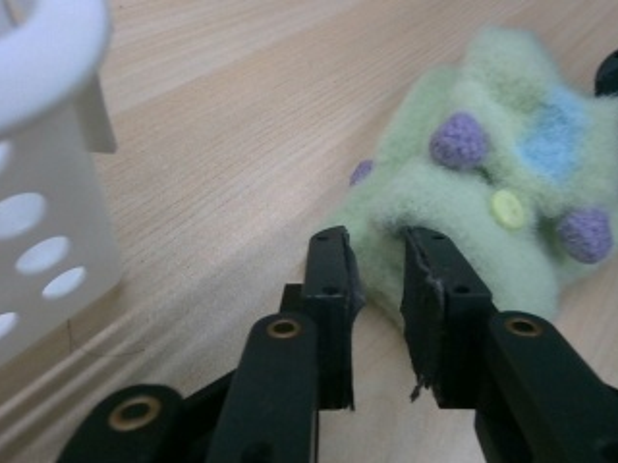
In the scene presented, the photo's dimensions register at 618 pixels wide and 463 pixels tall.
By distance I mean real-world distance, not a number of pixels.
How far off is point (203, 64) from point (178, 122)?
3.2cm

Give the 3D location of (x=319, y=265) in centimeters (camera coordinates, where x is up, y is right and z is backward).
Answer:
(-0.7, 0.2, -8.7)

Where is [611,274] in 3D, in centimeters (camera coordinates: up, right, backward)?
(-1.8, 12.2, -15.9)

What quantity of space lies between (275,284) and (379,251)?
0.035m

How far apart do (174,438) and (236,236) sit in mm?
82

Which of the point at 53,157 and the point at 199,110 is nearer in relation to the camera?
the point at 53,157

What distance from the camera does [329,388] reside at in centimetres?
7.6

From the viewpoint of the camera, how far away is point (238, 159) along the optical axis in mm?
148

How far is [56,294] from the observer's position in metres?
0.096

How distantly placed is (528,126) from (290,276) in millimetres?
88

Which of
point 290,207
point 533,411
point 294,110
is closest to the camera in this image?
point 533,411

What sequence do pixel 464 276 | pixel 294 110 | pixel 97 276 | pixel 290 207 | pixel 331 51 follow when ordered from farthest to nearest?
1. pixel 331 51
2. pixel 294 110
3. pixel 290 207
4. pixel 97 276
5. pixel 464 276

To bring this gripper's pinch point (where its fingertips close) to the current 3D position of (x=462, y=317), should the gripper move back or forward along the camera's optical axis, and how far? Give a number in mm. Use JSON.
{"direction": "back", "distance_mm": 41}

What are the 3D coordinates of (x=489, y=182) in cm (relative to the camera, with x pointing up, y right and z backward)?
(1.5, 5.5, -12.3)

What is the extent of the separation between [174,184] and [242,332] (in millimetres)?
53

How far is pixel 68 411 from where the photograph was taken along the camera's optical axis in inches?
4.04

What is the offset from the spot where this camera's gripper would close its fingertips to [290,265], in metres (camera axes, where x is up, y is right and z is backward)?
(-0.003, -0.025, -0.021)

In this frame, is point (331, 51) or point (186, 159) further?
point (331, 51)

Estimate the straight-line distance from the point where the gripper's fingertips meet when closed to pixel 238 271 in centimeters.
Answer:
4.3

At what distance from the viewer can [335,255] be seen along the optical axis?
0.296 feet

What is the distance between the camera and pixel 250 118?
0.159m

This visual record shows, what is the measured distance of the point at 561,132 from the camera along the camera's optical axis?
4.85 inches

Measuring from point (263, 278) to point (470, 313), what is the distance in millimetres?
71

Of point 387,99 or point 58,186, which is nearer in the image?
point 58,186

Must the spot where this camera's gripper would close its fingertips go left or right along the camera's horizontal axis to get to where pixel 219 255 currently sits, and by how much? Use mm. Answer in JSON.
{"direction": "left", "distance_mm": 46}

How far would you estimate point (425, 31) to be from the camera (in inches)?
8.37

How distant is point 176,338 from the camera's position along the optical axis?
0.116 metres
